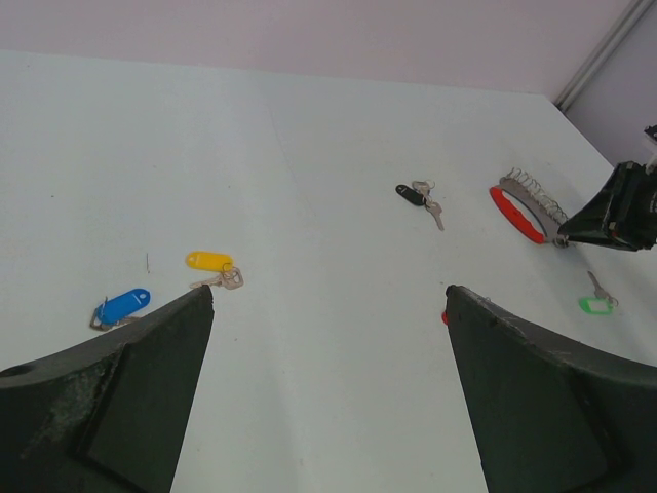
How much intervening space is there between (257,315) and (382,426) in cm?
16.0

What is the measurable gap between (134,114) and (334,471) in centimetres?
50.0

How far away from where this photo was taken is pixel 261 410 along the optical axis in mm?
351

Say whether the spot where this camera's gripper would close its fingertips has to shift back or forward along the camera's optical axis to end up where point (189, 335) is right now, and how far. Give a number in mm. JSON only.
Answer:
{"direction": "back", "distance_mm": 24}

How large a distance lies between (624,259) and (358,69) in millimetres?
547

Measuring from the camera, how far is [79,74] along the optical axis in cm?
56.0

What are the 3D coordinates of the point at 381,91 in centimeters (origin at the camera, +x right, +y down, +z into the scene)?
(9.1, -29.2, 74.0)

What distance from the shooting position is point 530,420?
0.288ft

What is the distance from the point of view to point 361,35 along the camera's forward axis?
684 mm

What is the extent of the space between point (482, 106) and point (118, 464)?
0.87 m

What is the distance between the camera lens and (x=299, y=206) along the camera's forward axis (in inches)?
20.09

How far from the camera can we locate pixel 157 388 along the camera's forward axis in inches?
4.07

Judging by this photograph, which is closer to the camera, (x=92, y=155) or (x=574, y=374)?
(x=574, y=374)

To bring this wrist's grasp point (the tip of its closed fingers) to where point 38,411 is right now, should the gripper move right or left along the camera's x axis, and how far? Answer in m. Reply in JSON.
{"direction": "left", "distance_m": 0.044}

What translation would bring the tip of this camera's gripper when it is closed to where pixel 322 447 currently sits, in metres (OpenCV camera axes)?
(-0.006, 0.153, 0.196)

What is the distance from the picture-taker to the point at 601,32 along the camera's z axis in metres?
0.82

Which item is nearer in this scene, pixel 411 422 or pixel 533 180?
pixel 411 422

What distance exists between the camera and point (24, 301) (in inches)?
14.01

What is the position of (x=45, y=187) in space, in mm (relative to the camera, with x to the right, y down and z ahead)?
(-313, -68, 434)

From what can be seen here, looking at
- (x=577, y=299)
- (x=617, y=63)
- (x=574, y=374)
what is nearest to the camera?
(x=574, y=374)

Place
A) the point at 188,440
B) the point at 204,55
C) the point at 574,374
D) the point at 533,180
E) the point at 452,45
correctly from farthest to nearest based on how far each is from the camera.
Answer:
1. the point at 452,45
2. the point at 533,180
3. the point at 204,55
4. the point at 188,440
5. the point at 574,374

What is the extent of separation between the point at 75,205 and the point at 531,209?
2.064 feet

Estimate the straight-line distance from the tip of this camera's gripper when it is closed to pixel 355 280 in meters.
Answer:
0.31

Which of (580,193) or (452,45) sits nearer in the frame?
(580,193)

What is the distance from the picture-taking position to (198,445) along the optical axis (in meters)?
0.32

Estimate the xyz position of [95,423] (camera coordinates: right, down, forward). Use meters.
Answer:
(-0.046, 0.034, 0.077)

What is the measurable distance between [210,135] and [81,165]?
0.538 ft
